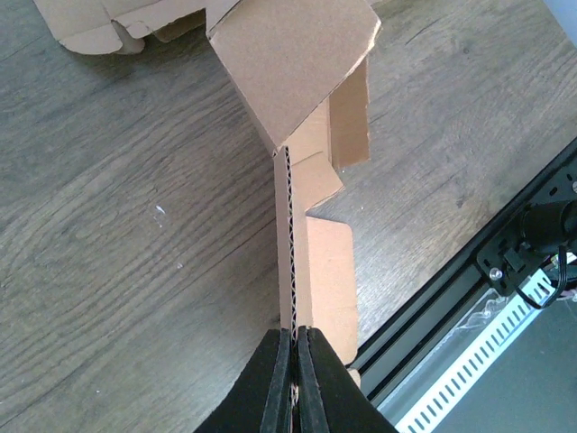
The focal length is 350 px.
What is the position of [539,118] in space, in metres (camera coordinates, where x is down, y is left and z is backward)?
(-0.143, -0.349, -0.493)

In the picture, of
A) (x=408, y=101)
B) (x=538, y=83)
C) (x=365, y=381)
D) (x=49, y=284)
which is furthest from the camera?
(x=538, y=83)

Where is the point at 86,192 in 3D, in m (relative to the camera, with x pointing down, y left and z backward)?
(-0.028, 0.212, -0.361)

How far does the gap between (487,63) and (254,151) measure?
35.0 cm

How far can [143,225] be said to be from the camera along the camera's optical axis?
37.0cm

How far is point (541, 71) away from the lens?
0.501m

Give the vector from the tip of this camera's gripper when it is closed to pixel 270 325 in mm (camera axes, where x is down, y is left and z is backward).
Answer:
(82, 24, -294)

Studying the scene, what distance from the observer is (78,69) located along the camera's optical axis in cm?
37.1

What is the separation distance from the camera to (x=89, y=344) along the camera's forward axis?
349 mm

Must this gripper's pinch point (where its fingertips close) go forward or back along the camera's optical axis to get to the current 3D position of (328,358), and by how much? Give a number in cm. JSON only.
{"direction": "back", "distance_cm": 2.4}

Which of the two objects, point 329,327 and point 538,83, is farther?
point 538,83

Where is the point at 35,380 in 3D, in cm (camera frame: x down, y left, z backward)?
(15.4, 24.7, -33.6)

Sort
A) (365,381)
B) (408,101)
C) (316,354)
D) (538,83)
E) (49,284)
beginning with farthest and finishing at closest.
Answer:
(538,83) > (408,101) > (365,381) > (49,284) > (316,354)

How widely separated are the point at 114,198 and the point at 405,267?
33.9 centimetres

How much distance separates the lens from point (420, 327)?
0.425 metres

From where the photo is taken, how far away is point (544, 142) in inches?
19.34

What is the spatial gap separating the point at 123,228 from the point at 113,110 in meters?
0.127

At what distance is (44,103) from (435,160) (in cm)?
45.0

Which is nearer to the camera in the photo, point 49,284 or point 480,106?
point 49,284

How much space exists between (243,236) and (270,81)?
274 millimetres

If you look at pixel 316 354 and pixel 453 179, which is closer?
pixel 316 354

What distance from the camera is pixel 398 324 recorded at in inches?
16.52

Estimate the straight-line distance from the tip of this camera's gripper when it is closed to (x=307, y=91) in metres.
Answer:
0.084

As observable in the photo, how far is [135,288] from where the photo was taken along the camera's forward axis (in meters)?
0.363

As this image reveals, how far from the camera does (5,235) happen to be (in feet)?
1.123

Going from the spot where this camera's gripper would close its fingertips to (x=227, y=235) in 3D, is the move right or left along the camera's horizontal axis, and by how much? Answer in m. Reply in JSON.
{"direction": "left", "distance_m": 0.071}

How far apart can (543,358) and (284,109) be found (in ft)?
1.692
